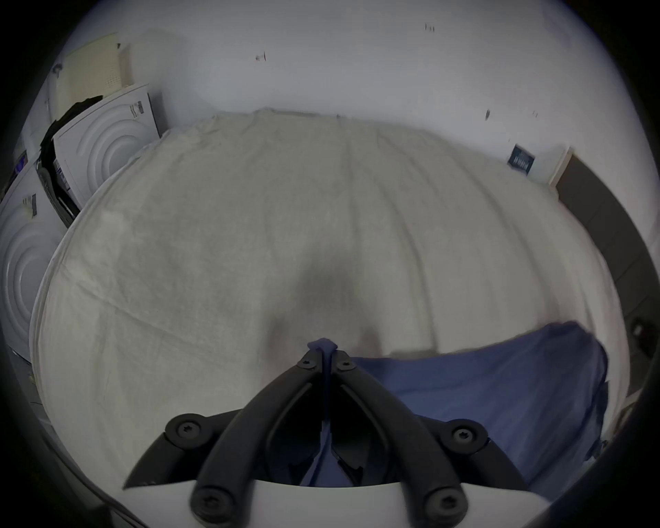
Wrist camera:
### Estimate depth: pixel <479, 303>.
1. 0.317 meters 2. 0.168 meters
2. 0.168 meters

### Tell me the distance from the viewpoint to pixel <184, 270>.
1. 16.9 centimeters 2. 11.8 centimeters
1. 16.9 centimeters

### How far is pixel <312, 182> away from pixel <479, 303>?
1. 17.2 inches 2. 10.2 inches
2. 10.2 inches

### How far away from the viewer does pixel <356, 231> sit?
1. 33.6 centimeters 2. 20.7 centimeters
2. 20.7 centimeters

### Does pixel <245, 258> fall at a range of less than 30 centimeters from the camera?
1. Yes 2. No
1. Yes

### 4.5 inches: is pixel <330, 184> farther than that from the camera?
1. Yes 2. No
1. Yes

